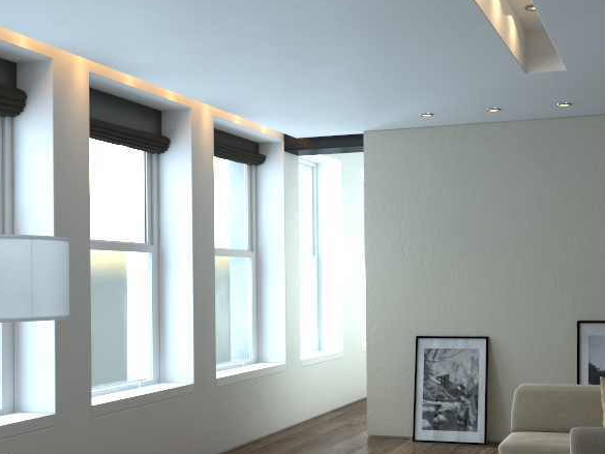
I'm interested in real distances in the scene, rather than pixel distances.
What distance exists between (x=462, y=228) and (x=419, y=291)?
73 centimetres

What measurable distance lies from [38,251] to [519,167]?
18.0ft

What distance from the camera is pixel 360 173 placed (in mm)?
12509

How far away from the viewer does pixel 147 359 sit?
770 centimetres

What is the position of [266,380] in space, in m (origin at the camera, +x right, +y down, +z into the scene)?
(-0.36, 1.52, 9.07)

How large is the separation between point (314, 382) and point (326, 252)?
1.79 m

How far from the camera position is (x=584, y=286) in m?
8.17

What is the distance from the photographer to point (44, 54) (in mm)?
6098

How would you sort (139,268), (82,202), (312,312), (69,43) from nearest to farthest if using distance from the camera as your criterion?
1. (69,43)
2. (82,202)
3. (139,268)
4. (312,312)

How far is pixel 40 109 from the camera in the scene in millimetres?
6188

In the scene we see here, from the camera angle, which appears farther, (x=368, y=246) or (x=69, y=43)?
(x=368, y=246)

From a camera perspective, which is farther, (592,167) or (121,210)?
(592,167)

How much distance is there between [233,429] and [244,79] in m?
3.34

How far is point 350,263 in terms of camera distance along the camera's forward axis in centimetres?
1151

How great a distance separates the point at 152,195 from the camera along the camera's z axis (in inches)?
312

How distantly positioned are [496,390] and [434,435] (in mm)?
719

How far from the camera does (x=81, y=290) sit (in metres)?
6.34

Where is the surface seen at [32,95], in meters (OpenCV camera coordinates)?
(-1.78, -0.86, 6.22)

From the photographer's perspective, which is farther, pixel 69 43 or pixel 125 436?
pixel 125 436

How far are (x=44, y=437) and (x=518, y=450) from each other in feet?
10.3

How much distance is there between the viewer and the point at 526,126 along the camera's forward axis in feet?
27.7

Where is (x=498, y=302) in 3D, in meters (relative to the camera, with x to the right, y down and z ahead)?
(1.83, 0.70, 8.45)

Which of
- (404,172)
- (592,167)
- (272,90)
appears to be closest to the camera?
(272,90)
